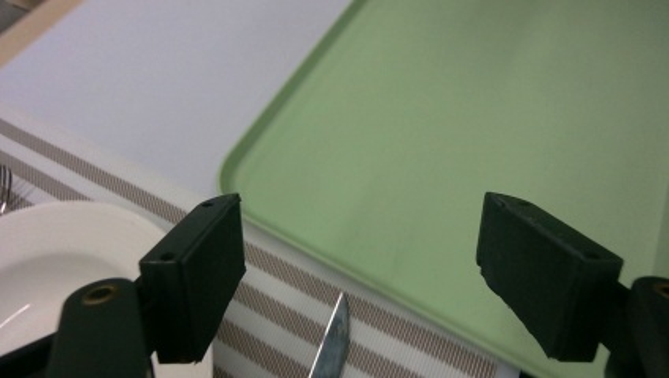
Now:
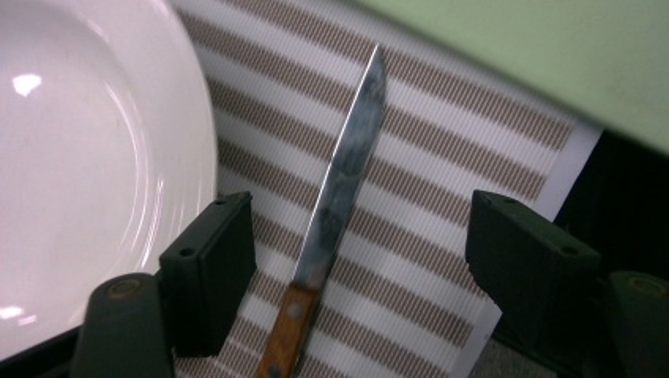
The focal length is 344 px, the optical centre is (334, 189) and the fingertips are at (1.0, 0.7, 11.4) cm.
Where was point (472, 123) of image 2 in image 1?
[418, 358]
